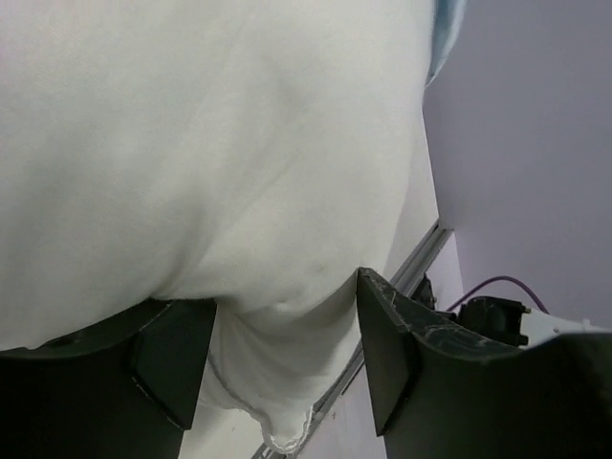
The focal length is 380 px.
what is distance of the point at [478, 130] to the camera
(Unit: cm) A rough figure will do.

65cm

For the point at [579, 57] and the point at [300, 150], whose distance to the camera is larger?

the point at [579, 57]

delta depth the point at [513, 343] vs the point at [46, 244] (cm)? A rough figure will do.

36cm

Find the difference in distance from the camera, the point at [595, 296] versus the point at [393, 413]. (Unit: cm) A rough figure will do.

57cm

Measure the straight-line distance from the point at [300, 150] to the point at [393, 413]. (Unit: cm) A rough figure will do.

7cm

